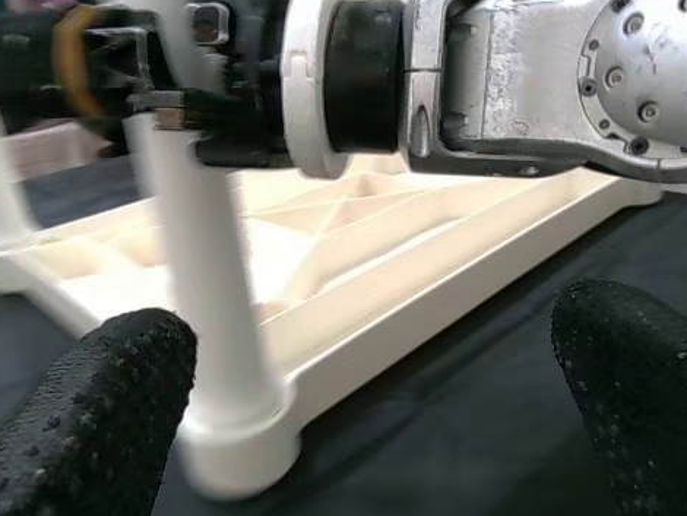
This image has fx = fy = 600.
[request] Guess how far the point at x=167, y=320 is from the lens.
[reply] The depth is 4 in.
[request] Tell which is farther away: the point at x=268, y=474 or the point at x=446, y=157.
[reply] The point at x=268, y=474, it's more distant.
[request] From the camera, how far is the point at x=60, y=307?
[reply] Depth: 16 in.
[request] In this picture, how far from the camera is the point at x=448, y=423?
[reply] Roughly 11 in from the viewpoint.
